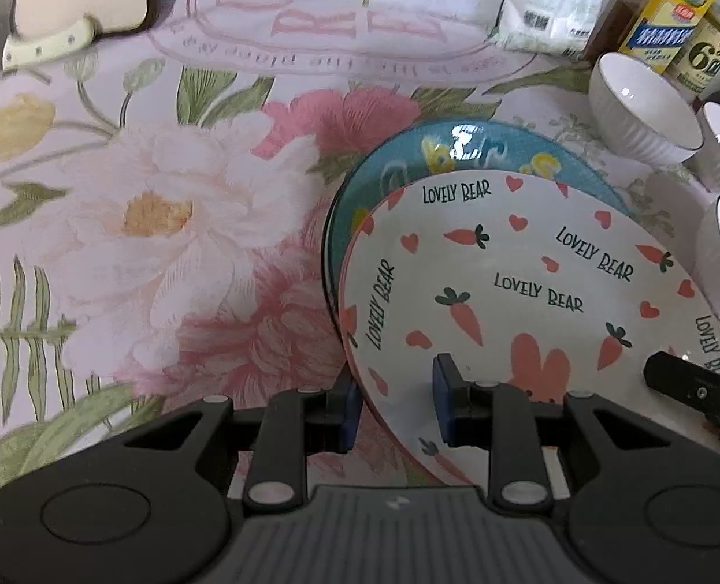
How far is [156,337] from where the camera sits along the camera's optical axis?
0.217 m

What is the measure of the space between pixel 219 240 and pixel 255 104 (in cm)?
11.5

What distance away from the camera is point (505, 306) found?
0.658 feet

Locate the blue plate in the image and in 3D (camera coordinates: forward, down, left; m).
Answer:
[448, 154], at (0.250, -0.084, -0.053)

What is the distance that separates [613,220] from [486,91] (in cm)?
18.0

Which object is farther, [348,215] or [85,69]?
[85,69]

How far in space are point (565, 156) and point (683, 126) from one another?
0.183m

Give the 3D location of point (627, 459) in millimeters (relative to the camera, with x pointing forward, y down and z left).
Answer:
(61, 31, -47)

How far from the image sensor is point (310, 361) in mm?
224

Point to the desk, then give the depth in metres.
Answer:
(130, 201), 0.246 metres

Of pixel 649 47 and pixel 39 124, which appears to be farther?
pixel 649 47

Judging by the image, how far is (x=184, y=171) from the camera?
0.850 feet

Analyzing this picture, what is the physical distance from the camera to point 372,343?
16.0 cm

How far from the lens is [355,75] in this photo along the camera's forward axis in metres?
0.313

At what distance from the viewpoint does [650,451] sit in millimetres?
62

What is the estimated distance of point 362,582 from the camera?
4.5cm

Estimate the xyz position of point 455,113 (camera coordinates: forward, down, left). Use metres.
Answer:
(0.311, -0.139, -0.073)

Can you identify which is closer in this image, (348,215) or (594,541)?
(594,541)

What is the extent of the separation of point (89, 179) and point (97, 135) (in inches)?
1.61
